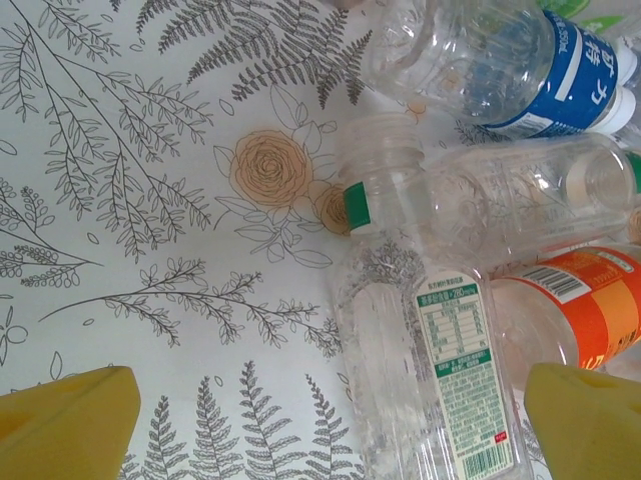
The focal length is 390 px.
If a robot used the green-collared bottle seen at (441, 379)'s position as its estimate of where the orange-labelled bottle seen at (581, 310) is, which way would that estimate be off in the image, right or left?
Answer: left
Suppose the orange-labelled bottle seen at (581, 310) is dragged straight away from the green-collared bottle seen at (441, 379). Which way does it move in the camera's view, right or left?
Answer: right
